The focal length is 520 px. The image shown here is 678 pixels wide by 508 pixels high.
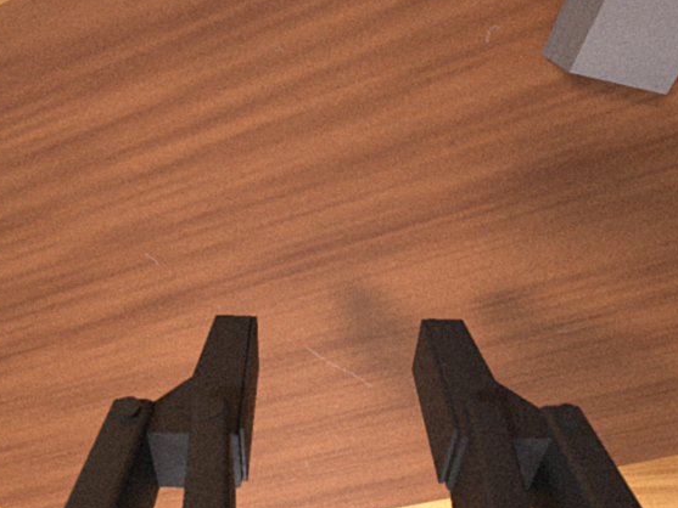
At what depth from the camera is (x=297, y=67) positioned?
0.137 meters

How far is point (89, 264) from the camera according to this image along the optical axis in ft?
0.552

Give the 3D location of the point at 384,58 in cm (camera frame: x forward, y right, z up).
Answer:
(13.7, 1.2, 5.1)

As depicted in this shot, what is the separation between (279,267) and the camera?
0.173 metres

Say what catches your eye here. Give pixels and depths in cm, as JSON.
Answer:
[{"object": "block", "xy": [636, 15], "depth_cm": 11.9}]

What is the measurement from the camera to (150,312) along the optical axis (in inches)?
7.15

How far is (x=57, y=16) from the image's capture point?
0.125 meters

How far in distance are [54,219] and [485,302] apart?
5.80 inches

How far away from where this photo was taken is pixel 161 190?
154 mm

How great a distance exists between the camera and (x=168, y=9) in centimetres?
12.6

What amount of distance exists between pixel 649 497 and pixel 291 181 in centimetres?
24.9

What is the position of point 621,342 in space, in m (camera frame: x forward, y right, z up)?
(0.202, 0.106, -0.033)

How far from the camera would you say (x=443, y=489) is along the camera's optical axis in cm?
25.4

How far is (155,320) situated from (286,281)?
0.051 metres

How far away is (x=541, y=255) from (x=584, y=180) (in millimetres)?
28
